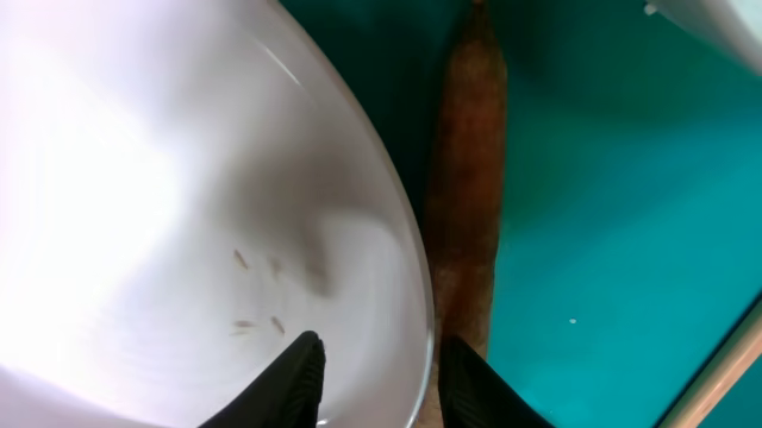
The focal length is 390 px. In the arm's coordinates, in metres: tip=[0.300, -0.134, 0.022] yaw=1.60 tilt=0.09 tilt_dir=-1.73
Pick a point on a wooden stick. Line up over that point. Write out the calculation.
Wooden stick: pixel (739, 352)
Where the gripper would land: (387, 289)
Error right in the picture ≈ 0.107 m
Error up in the picture ≈ -0.014 m
Picture right, in the arm's axes = (cos(yaw), sin(yaw)) = (cos(1.60), sin(1.60)) = (-0.029, 1.000)
Picture up, in the arm's axes = (-sin(yaw), cos(yaw)) = (-1.000, -0.029)
Move = error right · picture right + error up · picture up = 0.107 · (-0.029, 1.000) + (-0.014) · (-1.000, -0.029) = (0.011, 0.107) m
New position = tip + move = (0.300, -0.134) + (0.011, 0.107) = (0.311, -0.027) m
Length of the move = √(0.011² + 0.107²) = 0.108 m
Lined up already (within 0.02 m)? 0.108 ≥ 0.02, so no
